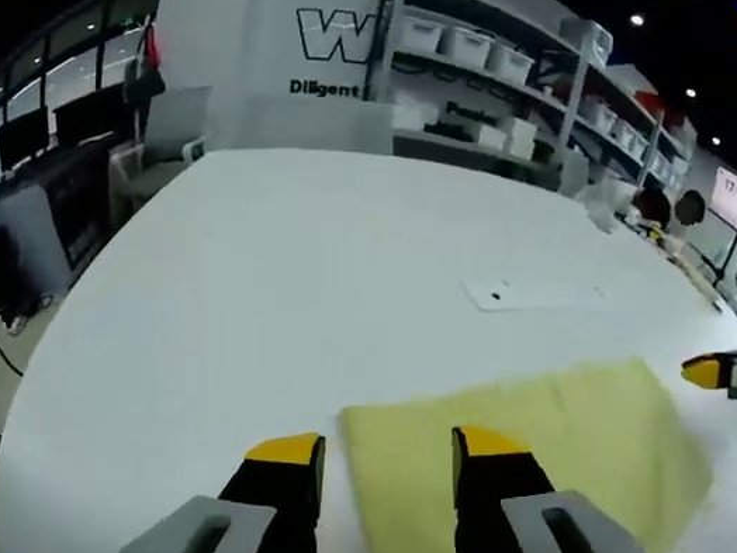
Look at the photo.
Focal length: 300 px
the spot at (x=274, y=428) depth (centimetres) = 16.1
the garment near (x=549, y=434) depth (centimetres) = 17.0
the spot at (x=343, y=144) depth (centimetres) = 83.6
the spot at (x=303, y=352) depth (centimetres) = 21.4
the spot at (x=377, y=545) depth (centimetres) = 10.6
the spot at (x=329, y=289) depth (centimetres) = 27.9
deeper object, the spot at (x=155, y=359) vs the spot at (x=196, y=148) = spot at (x=196, y=148)
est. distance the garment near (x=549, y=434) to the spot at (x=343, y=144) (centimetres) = 86.6
